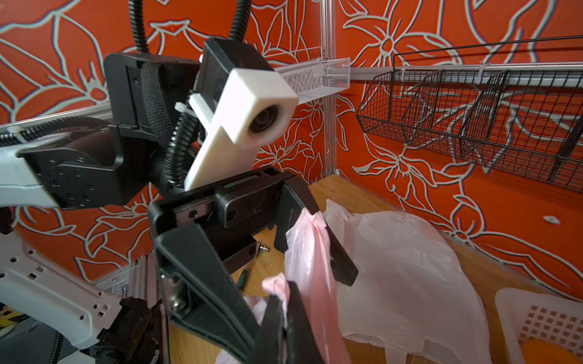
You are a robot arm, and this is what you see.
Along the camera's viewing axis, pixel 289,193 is 16.4 cm out.
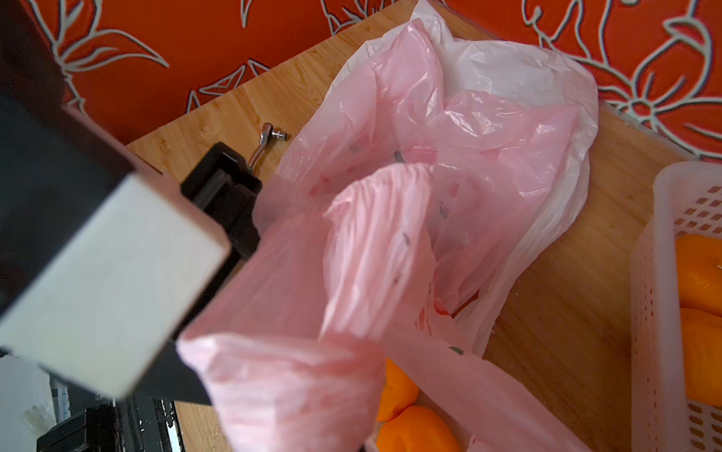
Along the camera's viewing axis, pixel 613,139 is 48.1 cm out.
